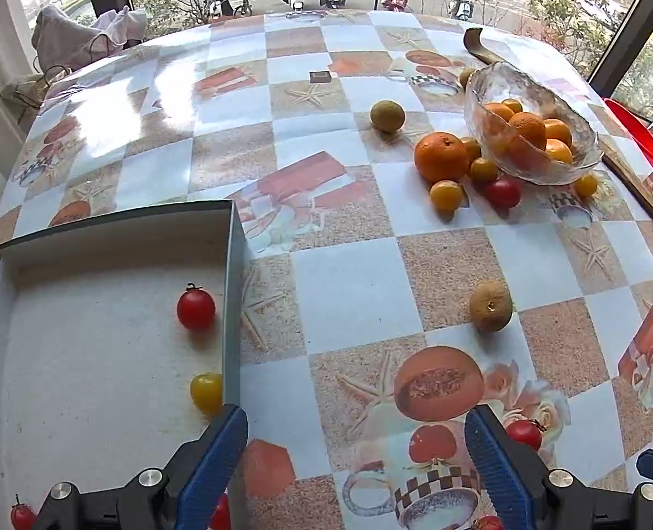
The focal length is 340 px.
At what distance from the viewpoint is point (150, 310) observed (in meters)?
0.185

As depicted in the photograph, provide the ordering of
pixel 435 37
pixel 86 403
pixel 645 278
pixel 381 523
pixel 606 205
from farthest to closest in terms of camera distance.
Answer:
pixel 435 37, pixel 606 205, pixel 645 278, pixel 86 403, pixel 381 523

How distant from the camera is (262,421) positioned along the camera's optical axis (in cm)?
16.1

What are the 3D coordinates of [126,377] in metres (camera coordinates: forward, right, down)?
(0.166, -0.118, 0.060)

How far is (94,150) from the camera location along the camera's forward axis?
0.262 metres

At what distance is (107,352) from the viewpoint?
172 mm

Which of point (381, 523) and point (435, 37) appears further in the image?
point (435, 37)

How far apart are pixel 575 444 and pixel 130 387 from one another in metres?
0.273

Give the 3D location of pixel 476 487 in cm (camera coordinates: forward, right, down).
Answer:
(14.2, 8.0, 11.8)

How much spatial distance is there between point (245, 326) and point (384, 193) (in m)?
0.127

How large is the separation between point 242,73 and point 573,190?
1.103ft

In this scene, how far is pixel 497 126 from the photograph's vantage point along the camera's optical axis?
0.206 m

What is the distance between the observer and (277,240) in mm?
211

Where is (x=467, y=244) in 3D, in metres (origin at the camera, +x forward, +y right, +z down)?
(0.212, 0.092, -0.016)

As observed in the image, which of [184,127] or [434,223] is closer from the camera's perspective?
[434,223]

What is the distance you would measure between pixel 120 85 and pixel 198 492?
0.432 metres

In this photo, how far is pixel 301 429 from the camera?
15.9 cm

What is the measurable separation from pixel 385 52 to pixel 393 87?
8.3cm

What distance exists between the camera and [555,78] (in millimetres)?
345

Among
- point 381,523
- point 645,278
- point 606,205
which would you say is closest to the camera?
point 381,523

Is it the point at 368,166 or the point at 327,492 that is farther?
the point at 368,166

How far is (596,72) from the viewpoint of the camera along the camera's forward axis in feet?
2.992

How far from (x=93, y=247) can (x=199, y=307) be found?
10.5cm
